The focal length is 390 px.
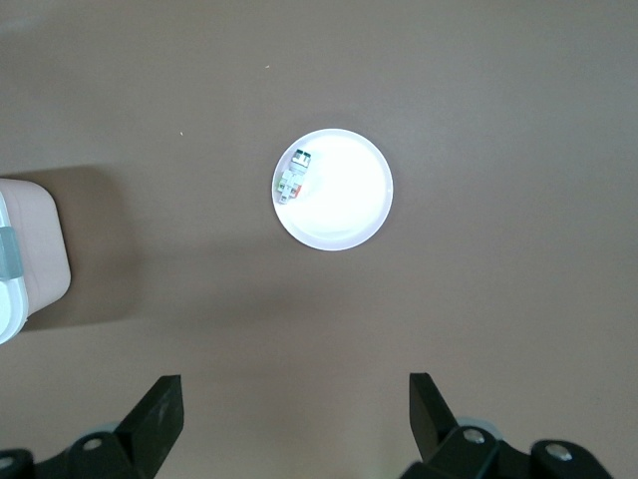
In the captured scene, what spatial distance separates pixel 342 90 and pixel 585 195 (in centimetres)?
41.2

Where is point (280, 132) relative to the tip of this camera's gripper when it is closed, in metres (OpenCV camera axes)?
(-0.052, -0.227, 0.429)

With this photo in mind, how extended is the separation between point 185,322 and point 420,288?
0.389m

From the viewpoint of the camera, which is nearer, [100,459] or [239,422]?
[100,459]

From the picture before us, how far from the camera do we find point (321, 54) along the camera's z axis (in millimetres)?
576

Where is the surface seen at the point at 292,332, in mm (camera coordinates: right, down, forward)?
(-47, 151, 638)

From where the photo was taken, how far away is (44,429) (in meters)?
0.671

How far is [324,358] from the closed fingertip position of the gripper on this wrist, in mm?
499

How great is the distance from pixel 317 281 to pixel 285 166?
190mm

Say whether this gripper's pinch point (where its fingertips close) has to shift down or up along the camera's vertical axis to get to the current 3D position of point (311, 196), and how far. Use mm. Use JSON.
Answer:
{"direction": "up", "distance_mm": 130}

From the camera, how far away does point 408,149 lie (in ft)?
1.944

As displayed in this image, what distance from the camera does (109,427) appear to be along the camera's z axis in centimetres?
65.7

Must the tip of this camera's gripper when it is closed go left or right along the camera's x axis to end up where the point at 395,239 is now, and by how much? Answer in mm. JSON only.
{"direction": "right", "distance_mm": 128}

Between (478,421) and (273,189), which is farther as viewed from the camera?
(478,421)

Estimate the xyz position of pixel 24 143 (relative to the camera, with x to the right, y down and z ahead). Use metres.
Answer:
(-0.468, -0.154, 0.602)

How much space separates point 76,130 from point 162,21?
215 mm

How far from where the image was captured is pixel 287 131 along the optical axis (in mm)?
593

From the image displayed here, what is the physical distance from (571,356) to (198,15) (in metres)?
0.800

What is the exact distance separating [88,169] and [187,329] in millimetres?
302

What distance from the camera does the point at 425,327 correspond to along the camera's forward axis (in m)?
0.632

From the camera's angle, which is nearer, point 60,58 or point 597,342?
point 60,58

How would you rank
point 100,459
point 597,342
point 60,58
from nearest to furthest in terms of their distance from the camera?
point 100,459 → point 60,58 → point 597,342

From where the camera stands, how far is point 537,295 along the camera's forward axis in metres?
0.620

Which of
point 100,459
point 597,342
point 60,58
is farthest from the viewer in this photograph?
point 597,342

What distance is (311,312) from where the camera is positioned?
2.075ft

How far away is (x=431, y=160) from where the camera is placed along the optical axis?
0.594 meters

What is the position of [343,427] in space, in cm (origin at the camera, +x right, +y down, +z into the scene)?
(3.8, 32.0, 66.0)
